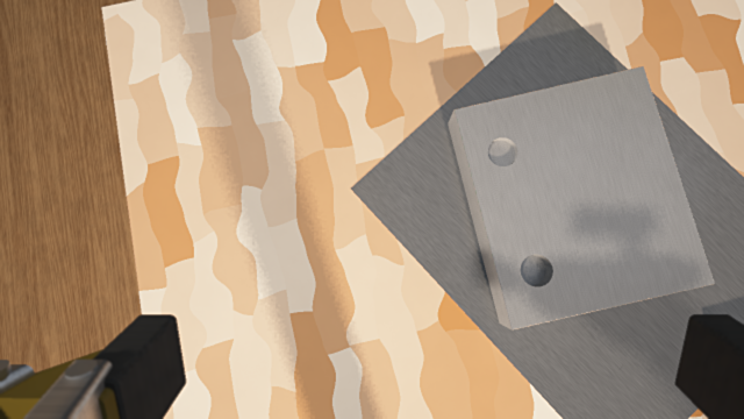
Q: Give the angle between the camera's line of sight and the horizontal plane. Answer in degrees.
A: 83 deg
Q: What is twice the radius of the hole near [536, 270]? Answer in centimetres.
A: 2.9 cm
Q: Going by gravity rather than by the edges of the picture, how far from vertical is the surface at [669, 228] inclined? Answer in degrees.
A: 90 deg
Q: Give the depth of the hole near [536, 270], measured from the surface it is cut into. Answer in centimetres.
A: 1.7 cm
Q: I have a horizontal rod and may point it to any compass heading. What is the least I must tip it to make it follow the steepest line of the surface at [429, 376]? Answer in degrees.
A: 0 deg
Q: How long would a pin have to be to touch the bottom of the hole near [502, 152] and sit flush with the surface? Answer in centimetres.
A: 0.8 cm
